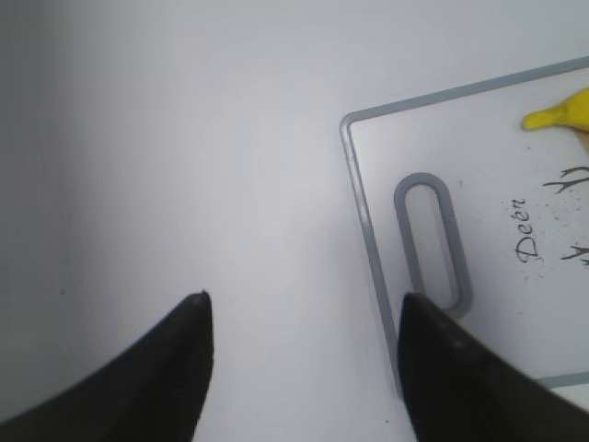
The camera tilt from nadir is 8 deg.
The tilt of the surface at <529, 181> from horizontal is 1 deg.
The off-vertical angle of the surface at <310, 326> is 90 deg.
